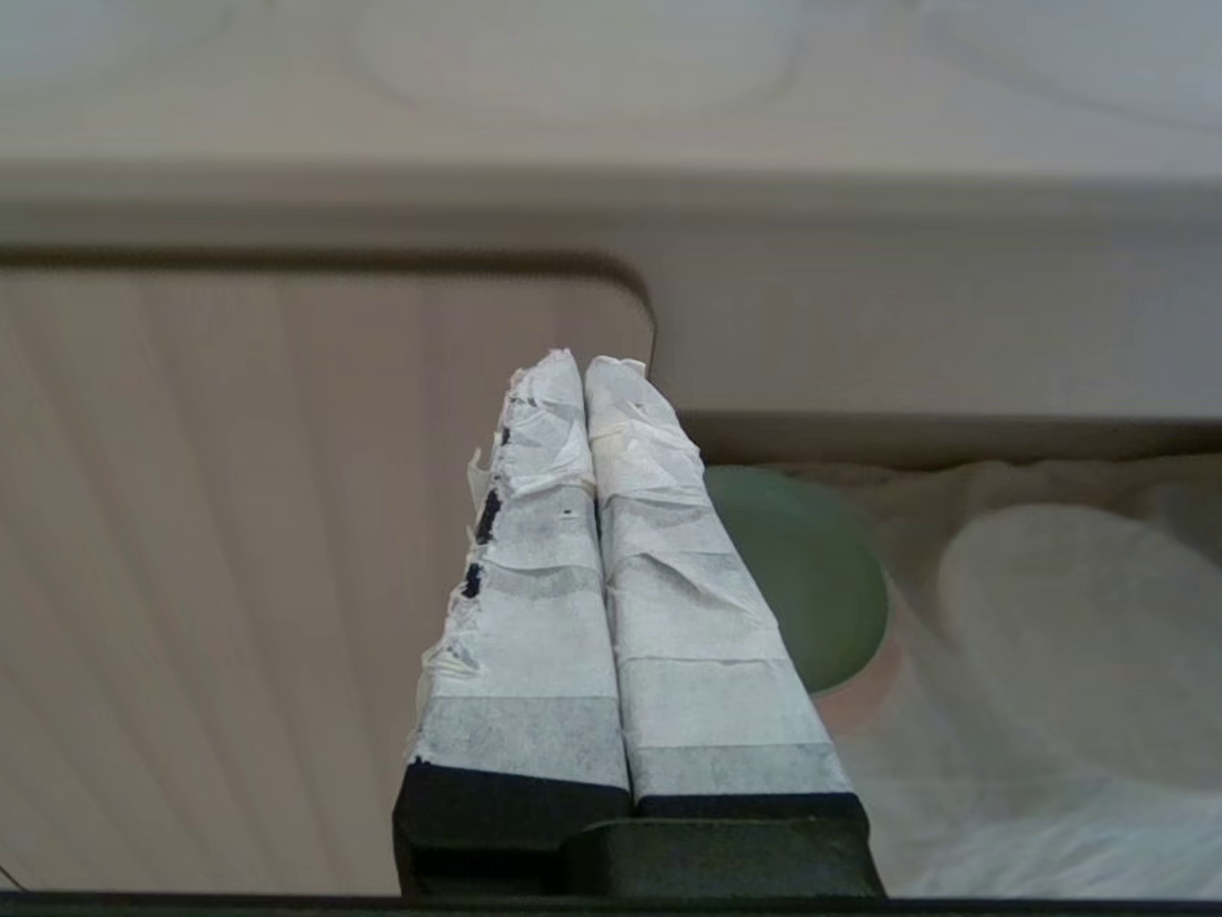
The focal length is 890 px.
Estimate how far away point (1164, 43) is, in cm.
30.8
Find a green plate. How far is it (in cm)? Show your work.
Pixel: (792, 526)
Edges: (764, 469), (864, 667)
Span in pixels = √((864 - 764)² + (667 - 469)²) = 222 px
Actual span ≈ 16.2 cm
Distance from the camera = focal length · actual span / span in pixels = 890 · 16.2 / 222 = 64.9 cm
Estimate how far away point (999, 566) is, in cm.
66.3
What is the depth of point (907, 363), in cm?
28.3
